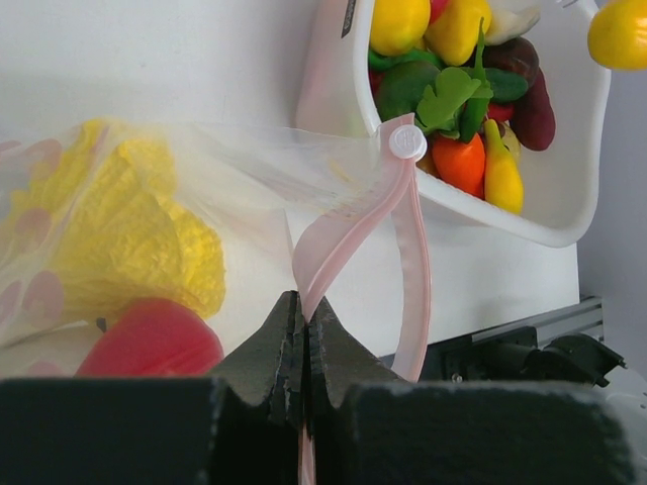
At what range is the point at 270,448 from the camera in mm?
48

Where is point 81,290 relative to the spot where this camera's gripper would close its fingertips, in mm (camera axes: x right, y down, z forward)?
(-179, 17, 176)

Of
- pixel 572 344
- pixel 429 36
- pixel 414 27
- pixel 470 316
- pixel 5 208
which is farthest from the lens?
pixel 470 316

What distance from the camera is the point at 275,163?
42.9 centimetres

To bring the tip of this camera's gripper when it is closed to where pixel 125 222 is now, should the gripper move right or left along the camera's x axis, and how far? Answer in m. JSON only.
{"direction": "left", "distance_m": 0.153}

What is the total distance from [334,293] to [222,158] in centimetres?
18.5

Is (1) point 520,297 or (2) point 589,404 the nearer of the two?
(2) point 589,404

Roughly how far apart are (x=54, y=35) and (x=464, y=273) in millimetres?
512

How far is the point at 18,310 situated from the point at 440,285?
1.463 feet

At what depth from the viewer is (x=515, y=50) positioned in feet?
1.607

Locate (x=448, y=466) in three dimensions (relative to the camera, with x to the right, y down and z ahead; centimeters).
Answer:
(0.8, 1.5, 2.8)

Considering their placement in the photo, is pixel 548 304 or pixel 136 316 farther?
pixel 548 304

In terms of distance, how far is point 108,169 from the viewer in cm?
34.7

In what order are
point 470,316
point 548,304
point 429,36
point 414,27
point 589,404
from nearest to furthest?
point 589,404 < point 414,27 < point 429,36 < point 470,316 < point 548,304

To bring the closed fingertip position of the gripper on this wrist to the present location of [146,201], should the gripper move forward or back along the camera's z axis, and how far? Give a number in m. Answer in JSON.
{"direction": "forward", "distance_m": 0.208}

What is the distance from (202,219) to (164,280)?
69 millimetres

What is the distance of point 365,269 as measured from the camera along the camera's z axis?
0.497 m

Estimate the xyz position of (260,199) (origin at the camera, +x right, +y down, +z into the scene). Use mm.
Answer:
(-65, -42, 427)

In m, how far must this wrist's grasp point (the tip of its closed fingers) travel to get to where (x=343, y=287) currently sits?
0.335

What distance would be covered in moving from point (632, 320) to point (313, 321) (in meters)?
0.850

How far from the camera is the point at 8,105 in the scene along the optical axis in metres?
0.323

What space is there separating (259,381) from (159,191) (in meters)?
0.333

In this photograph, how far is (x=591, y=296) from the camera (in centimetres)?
78.9

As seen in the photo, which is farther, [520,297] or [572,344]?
[520,297]

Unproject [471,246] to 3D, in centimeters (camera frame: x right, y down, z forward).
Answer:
(19.5, 0.5, 58.6)

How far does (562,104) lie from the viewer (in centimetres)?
50.8

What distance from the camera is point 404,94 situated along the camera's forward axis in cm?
35.5
